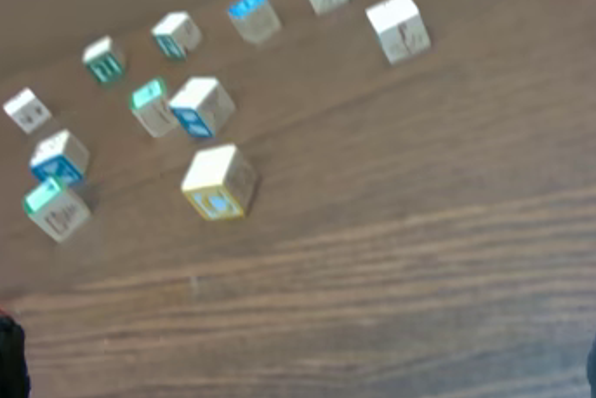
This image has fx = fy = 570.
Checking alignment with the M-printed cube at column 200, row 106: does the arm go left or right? Left.
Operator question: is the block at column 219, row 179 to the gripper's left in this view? Yes.
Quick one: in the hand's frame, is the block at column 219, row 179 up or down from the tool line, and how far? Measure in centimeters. Down 8.1 cm.
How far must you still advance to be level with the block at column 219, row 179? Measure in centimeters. 20.9 cm.
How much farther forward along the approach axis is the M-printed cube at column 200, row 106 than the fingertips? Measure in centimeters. 30.0 cm.
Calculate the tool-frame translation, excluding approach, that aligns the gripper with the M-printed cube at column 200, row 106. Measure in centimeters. Left 8.7 cm; down 7.1 cm.
